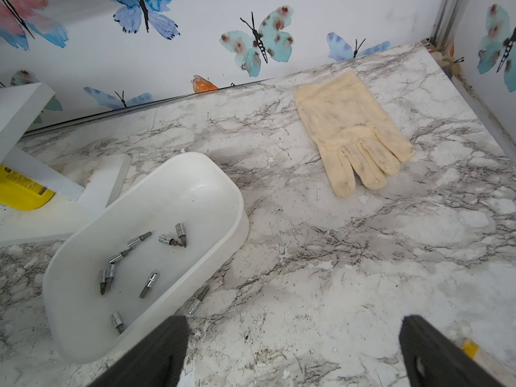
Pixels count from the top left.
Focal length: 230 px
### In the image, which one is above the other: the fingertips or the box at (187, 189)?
the box at (187, 189)

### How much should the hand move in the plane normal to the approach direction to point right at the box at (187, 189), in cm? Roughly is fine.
17 cm left, then 6 cm down

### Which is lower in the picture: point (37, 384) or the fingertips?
point (37, 384)

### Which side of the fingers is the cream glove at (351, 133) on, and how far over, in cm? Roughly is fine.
10 cm right

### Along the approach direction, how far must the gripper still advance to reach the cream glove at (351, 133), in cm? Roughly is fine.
32 cm

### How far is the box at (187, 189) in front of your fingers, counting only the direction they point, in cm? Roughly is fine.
28 cm

